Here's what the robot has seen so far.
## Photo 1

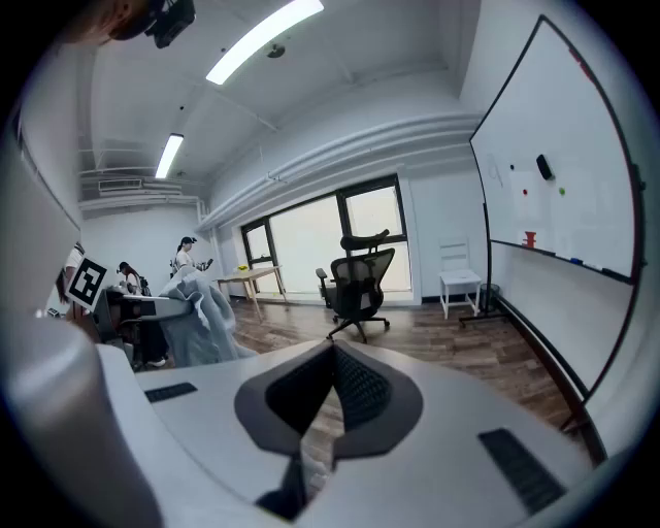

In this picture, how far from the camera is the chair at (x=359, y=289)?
Measured from the camera, the chair at (x=359, y=289) is 4.0 feet away.
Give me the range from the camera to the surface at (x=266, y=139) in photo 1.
The surface at (x=266, y=139) in photo 1 lies at roughly 7.2 feet from the camera.
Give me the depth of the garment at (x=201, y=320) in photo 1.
The camera is separated from the garment at (x=201, y=320) in photo 1 by 0.6 feet.
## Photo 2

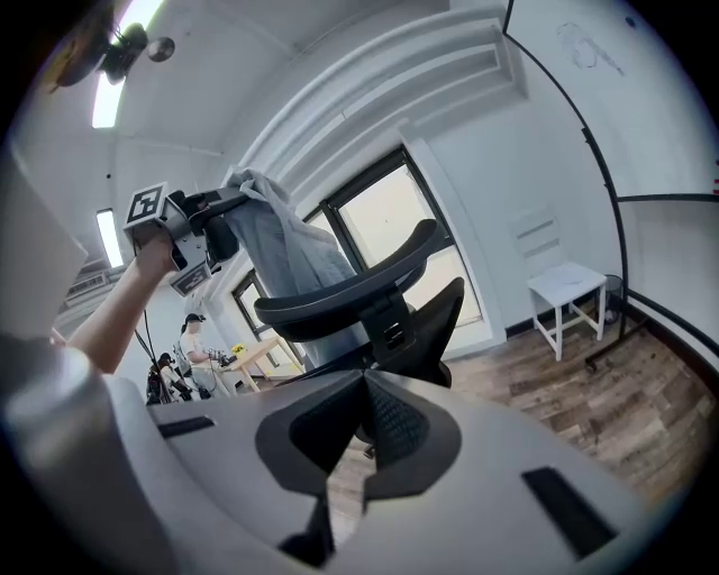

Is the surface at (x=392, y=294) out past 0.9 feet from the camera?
no
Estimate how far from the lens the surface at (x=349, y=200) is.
From where the picture was taken, the surface at (x=349, y=200) is about 5.0 feet away.
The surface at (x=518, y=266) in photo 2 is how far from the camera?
The camera is separated from the surface at (x=518, y=266) in photo 2 by 3.0 feet.
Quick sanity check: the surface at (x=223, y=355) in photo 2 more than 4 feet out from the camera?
yes
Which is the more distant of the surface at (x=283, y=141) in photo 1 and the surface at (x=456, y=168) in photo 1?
Of the surface at (x=283, y=141) in photo 1 and the surface at (x=456, y=168) in photo 1, the more remote from the camera is the surface at (x=283, y=141) in photo 1.
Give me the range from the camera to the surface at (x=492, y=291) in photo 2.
The range from the camera to the surface at (x=492, y=291) in photo 2 is 3.3 feet.
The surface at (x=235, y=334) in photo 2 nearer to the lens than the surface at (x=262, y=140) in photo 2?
no
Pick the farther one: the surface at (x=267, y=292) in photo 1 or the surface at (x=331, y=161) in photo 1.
Out of the surface at (x=267, y=292) in photo 1 and the surface at (x=331, y=161) in photo 1, the one further from the camera is the surface at (x=267, y=292) in photo 1.
